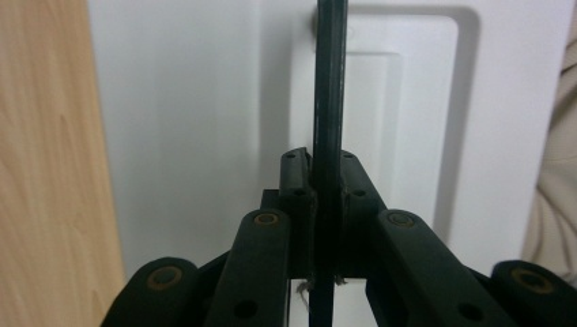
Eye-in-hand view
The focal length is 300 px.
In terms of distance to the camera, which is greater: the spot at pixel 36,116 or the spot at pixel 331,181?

spot at pixel 36,116

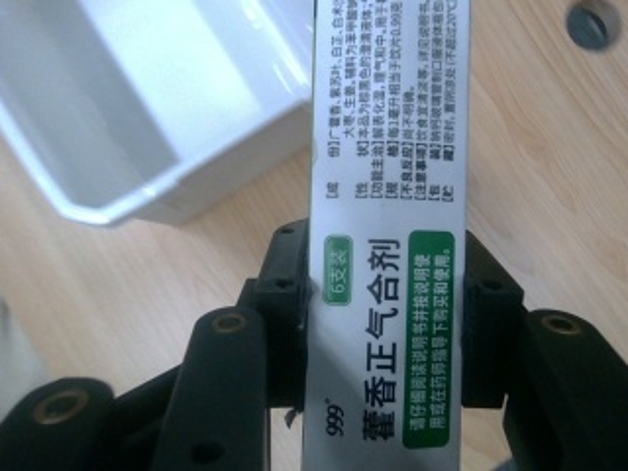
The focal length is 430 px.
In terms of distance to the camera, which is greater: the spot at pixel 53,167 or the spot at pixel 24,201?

spot at pixel 24,201

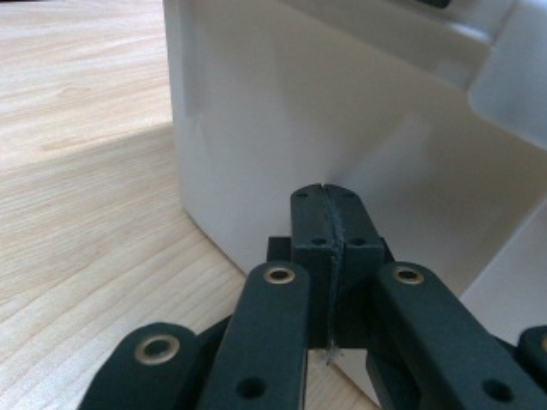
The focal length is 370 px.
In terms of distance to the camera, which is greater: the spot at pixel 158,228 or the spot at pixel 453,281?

spot at pixel 158,228

